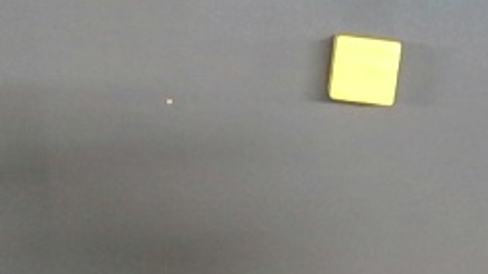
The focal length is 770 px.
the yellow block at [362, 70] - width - 0.050 metres
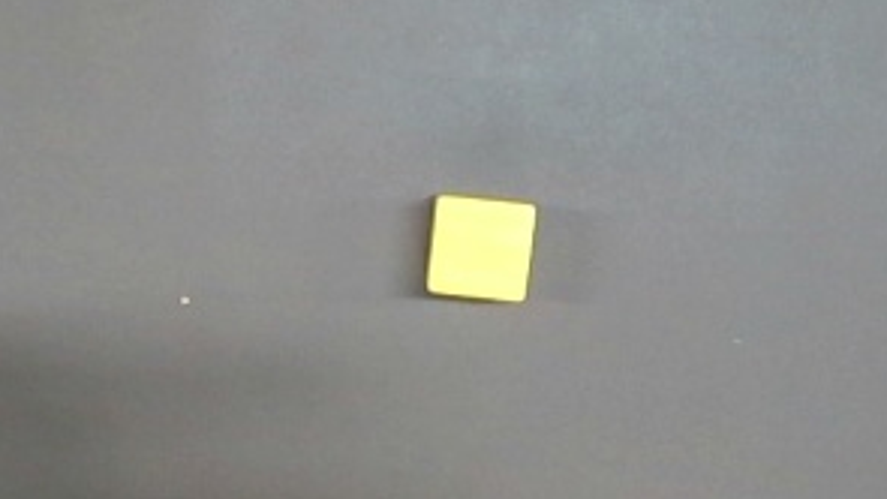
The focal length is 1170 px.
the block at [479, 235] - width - 0.051 metres
